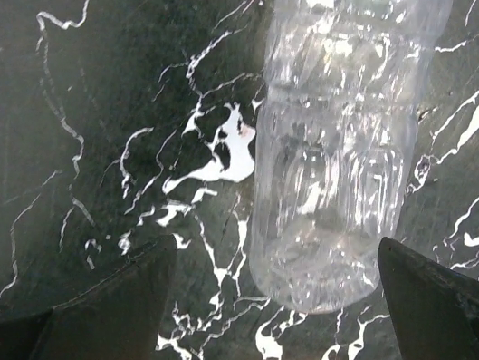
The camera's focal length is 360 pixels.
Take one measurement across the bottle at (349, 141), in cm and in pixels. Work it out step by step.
Actual size ≈ 8.6 cm
Endpoints: (257, 124), (412, 154)
Apparent size = √((412 − 257)² + (154 − 124)²) = 158 px
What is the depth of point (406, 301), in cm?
11.8
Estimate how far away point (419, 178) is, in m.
0.200
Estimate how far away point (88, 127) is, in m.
0.168
